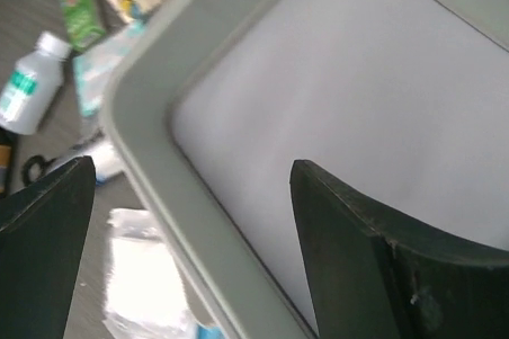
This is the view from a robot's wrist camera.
Question: Verify: width of the white bottle > 0.02 metres? (Y/N)
Answer: Y

Question: Roughly how long would you say the white bottle is in meters?
Answer: ~0.10 metres

